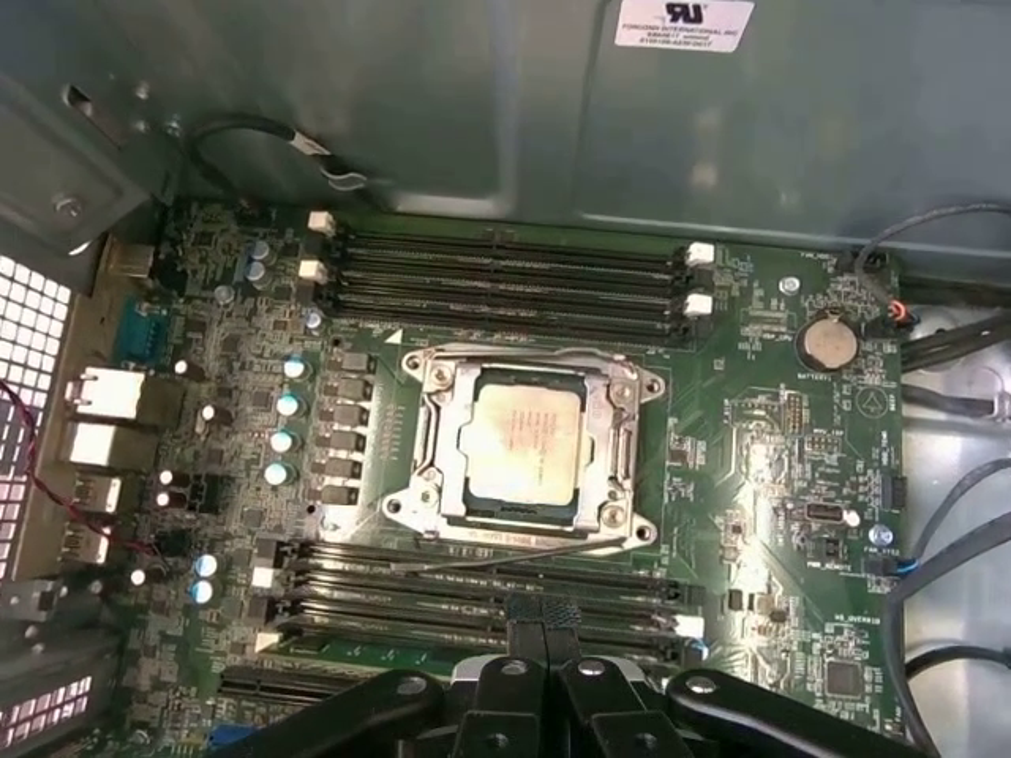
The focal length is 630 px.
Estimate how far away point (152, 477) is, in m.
0.244
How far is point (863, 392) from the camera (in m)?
0.244
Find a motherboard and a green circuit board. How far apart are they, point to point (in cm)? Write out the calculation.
Motherboard: at (422, 401), depth: about 24.4 cm
Green circuit board: at (755, 438), depth: about 24.2 cm
Gap across the image: about 13.0 cm
Depth gap = 24.4 - 24.2 = 0.2 cm
Straight-line distance = sqrt(gap across the image^2 + depth gap^2) = sqrt(13.0^2 + 0.2^2) = 13.0 cm
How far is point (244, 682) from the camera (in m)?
0.221
